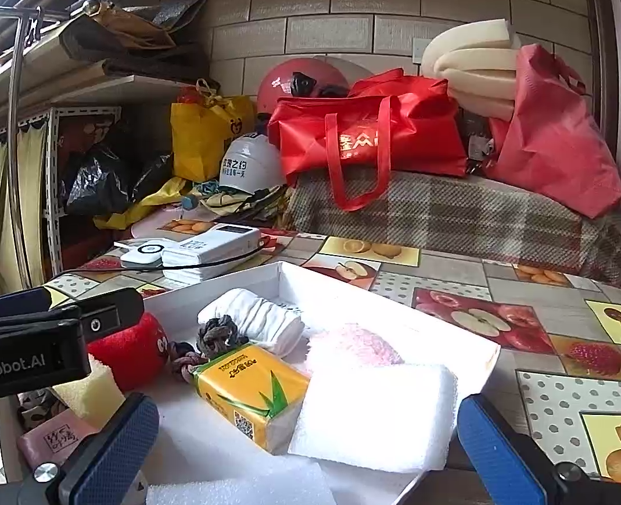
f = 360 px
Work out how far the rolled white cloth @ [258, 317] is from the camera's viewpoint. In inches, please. 11.2
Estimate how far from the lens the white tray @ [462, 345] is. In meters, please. 0.250
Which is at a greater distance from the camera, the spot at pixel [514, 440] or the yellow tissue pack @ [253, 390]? yellow tissue pack @ [253, 390]
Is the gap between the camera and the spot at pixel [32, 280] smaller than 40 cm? No
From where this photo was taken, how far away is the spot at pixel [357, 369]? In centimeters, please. 17.9
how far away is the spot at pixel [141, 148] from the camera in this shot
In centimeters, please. 113.2
